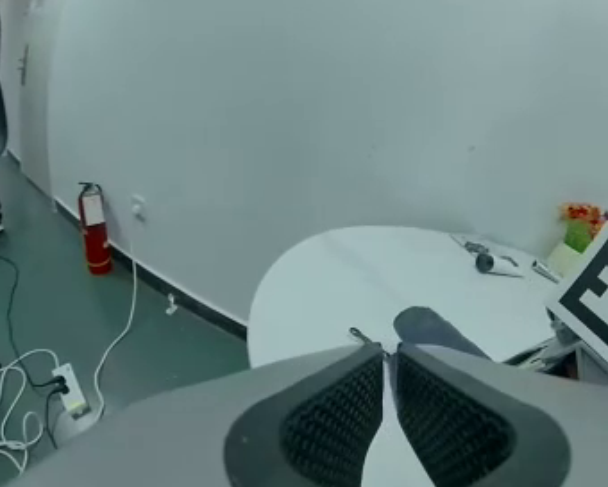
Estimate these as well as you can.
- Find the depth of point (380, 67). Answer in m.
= 0.567
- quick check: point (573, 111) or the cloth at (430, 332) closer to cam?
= cloth at (430, 332)
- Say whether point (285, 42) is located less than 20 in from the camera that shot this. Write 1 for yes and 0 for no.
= 0
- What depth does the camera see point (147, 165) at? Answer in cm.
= 111.8
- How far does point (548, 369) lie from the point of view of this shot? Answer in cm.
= 11.0
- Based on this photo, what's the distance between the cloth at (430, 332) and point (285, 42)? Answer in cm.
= 80.3
